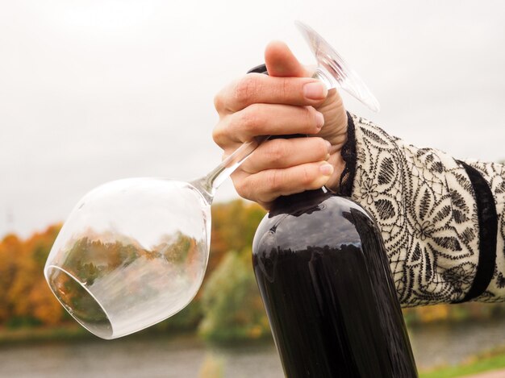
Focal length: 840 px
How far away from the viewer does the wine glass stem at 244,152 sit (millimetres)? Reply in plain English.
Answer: About 520mm from the camera.
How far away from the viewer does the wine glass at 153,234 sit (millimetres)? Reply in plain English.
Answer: About 457mm from the camera.
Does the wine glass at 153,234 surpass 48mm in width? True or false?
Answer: True
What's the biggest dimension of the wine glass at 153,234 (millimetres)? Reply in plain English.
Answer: About 204mm.
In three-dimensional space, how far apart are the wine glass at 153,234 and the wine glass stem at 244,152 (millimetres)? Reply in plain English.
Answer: They're about 93mm apart.
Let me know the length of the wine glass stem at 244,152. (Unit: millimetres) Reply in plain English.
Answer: It's about 105mm long.
